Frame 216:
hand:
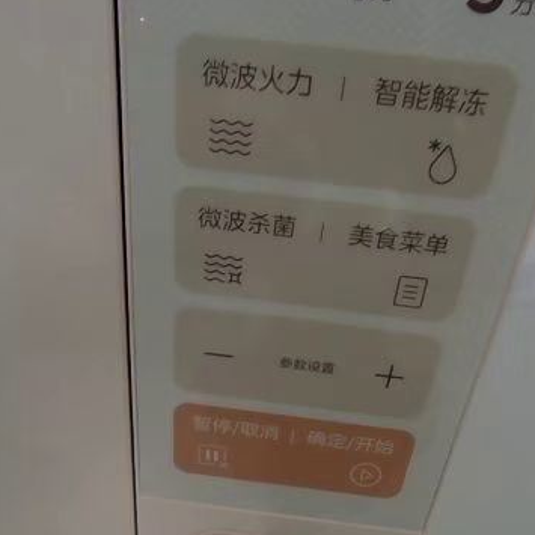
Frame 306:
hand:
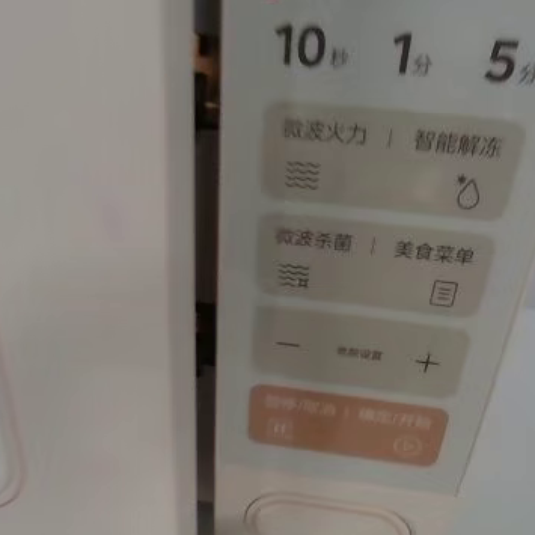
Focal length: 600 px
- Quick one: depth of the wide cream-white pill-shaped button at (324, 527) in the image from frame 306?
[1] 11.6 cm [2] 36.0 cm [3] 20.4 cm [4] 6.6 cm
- 3
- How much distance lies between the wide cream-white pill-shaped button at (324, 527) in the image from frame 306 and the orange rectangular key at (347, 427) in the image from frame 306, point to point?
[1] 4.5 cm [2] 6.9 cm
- 1
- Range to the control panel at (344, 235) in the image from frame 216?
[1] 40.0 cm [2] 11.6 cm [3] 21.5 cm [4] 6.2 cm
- 2
